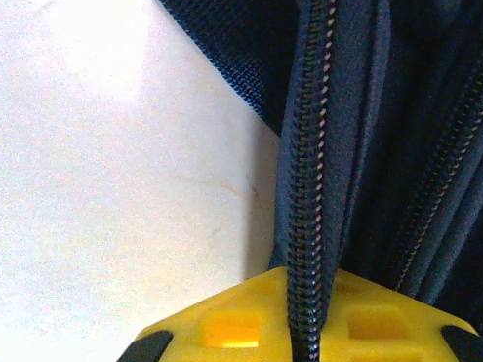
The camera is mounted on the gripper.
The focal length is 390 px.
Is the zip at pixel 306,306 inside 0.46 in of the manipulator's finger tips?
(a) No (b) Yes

(a) No

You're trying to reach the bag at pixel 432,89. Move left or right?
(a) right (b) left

(a) right

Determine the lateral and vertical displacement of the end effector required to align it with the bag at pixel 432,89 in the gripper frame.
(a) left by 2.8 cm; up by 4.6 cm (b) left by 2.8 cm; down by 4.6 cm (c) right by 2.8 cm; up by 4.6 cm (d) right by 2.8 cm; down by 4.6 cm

(c) right by 2.8 cm; up by 4.6 cm

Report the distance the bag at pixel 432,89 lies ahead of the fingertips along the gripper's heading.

1.3 cm

